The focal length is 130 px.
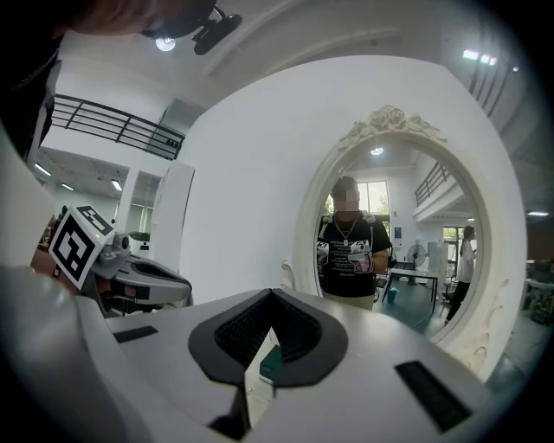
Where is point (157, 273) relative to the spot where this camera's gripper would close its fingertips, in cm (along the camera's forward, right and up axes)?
(4.5, -17.1, -2.4)

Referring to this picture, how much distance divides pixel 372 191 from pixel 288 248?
29.0cm

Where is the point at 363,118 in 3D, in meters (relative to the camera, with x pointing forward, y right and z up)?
(0.254, 0.241, 0.281)

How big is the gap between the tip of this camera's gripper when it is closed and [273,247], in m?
0.34

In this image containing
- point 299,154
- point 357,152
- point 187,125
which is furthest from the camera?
point 187,125

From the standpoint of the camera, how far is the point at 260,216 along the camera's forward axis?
0.50 m

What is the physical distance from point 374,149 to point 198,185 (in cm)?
117.5

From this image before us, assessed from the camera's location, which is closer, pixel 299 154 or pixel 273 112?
pixel 299 154

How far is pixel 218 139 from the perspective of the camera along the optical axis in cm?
94.9

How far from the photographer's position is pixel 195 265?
2.677 ft

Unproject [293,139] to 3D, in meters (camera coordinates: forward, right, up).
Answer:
(0.457, 0.076, 0.326)

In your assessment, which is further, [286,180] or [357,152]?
[286,180]

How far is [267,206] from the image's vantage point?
48.8cm

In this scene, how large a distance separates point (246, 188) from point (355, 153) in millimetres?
452

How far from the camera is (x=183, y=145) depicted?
7.399 feet

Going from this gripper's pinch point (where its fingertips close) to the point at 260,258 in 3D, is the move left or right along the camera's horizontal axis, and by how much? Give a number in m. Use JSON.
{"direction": "left", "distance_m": 0.042}

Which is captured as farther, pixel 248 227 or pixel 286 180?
pixel 248 227

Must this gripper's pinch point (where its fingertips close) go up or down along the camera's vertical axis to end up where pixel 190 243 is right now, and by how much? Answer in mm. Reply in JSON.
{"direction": "down", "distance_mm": 108}

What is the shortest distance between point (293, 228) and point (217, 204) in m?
0.52

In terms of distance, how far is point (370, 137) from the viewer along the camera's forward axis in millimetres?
254

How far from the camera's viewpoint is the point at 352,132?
27.8 cm

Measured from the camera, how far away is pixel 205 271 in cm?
71.3

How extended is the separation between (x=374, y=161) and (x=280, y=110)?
0.53m

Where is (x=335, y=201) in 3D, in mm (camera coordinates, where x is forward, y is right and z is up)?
(334, 166, 60)

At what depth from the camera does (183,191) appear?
109.0cm

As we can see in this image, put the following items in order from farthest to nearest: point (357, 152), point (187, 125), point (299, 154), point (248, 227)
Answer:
point (187, 125) > point (248, 227) > point (299, 154) > point (357, 152)

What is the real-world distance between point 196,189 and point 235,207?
0.66m
